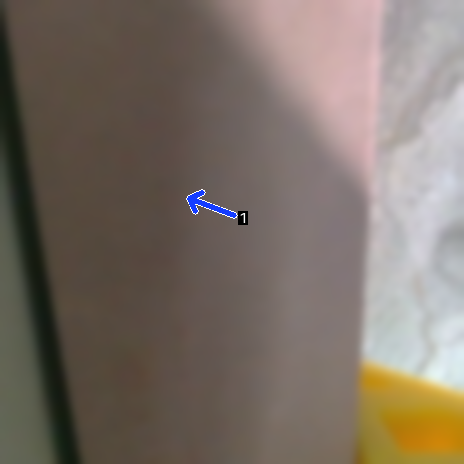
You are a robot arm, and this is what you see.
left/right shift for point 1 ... Left 3 mm.
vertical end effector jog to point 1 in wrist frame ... Up 50 mm.
